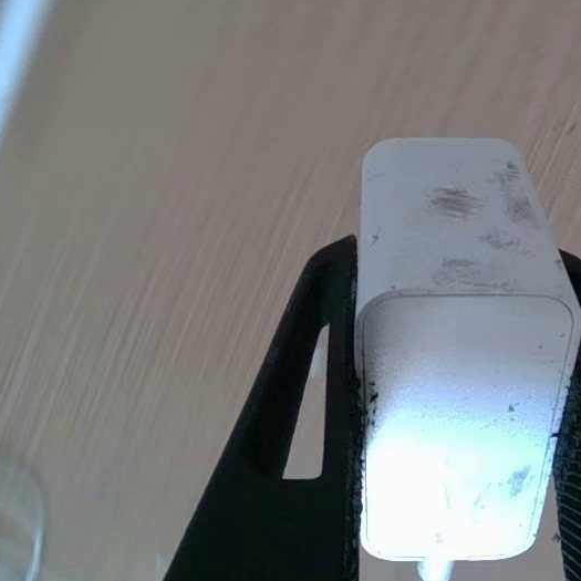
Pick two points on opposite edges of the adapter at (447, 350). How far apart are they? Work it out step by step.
Actual size ≈ 2.9 cm
Edge pixels: (354, 350), (577, 350)
Size in pixels = 577 - 354 = 223 px
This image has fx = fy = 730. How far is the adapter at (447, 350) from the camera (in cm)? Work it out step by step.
Distance = focal length * actual size / size in pixels = 730 * 2.9 / 223 = 9.5 cm
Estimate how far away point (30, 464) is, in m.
0.32
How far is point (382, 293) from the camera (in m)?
0.09
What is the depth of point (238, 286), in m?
0.30
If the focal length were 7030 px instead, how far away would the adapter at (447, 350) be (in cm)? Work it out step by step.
Distance = focal length * actual size / size in pixels = 7030 * 2.9 / 223 = 91.4 cm
